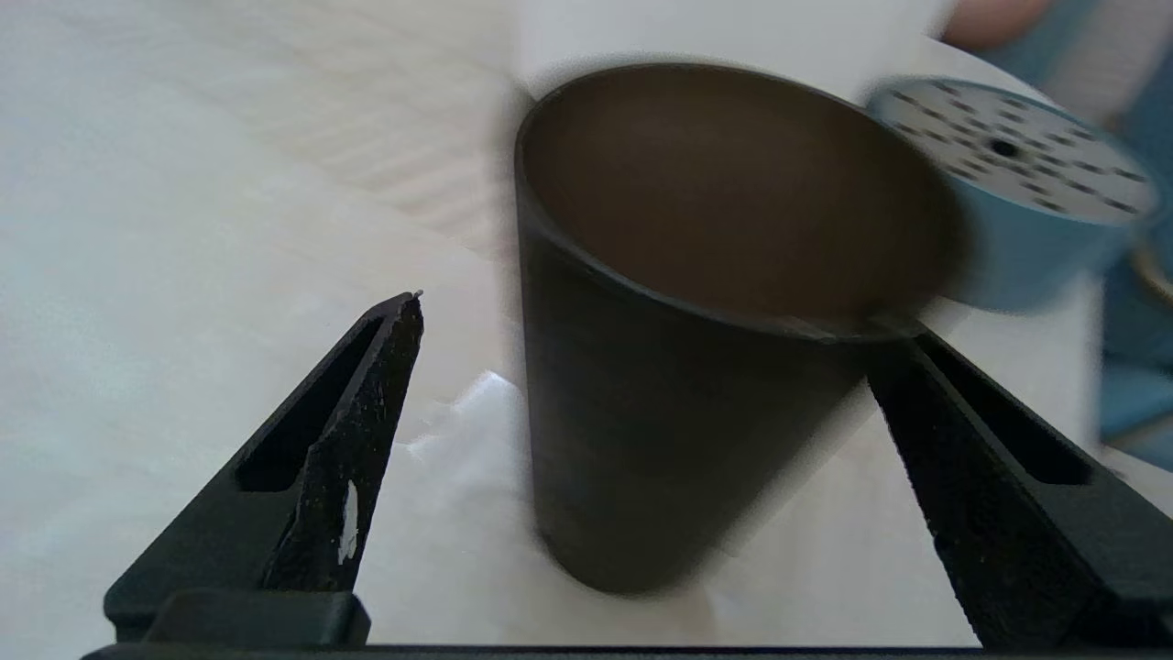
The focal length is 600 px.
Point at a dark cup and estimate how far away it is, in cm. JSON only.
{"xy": [743, 227], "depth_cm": 13.2}
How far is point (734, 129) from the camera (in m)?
0.127
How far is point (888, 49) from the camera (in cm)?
26.7
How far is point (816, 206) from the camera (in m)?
0.125
